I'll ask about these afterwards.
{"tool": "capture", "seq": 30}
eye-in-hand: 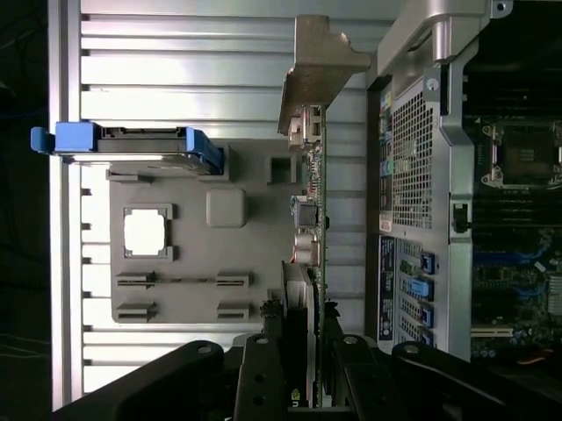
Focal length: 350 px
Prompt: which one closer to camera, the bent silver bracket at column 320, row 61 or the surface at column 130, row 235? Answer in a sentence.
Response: Comparing the bent silver bracket at column 320, row 61 with the surface at column 130, row 235, the nearer to the camera is the bent silver bracket at column 320, row 61.

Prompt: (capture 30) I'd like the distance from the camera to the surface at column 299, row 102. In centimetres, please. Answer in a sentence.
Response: Looking through the camera, the surface at column 299, row 102 is about 14.1 cm away.

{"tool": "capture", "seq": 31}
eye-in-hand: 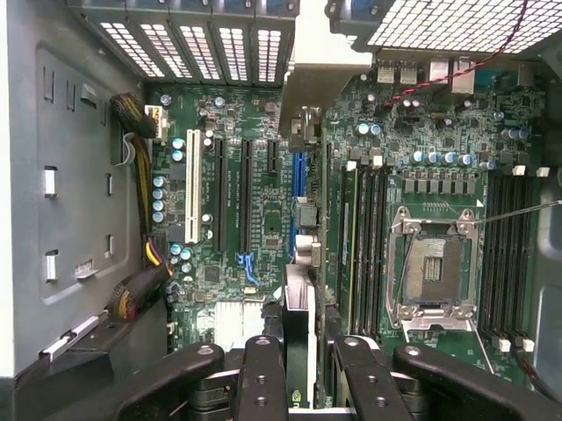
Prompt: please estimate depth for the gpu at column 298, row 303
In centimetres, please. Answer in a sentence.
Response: Relative to the camera, the gpu at column 298, row 303 sits at a depth of 13.1 cm.

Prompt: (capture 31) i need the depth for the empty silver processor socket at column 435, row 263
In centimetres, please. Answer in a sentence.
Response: Along the camera's viewing axis, the empty silver processor socket at column 435, row 263 is 28.7 cm out.

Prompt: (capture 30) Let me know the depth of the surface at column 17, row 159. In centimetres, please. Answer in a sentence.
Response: The distance between the lens and the surface at column 17, row 159 is 121.3 cm.

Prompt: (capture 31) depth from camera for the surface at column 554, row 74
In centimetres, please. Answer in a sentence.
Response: Along the camera's viewing axis, the surface at column 554, row 74 is 26.4 cm out.

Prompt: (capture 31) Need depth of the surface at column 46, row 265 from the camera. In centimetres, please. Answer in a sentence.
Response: The surface at column 46, row 265 lies at roughly 15.2 cm from the camera.

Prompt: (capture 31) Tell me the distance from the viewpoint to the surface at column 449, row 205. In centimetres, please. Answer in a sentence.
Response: The surface at column 449, row 205 is at a depth of 28.5 cm.

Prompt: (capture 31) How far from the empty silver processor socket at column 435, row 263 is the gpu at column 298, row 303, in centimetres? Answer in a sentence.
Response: Taking depth into account, the gpu at column 298, row 303 and the empty silver processor socket at column 435, row 263 are 19.8 cm apart.

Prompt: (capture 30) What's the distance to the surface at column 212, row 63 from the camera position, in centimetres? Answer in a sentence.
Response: The distance between the camera and the surface at column 212, row 63 comes out to 39.5 cm.

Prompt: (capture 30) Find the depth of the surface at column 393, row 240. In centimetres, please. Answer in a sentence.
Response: Looking through the camera, the surface at column 393, row 240 is about 38.6 cm away.

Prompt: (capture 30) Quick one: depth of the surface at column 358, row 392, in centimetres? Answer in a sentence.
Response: Seen from the camera, the surface at column 358, row 392 lies at a depth of 7.9 cm.

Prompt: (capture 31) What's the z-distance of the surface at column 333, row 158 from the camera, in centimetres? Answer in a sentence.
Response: The photo places the surface at column 333, row 158 at a depth of 27.8 cm.

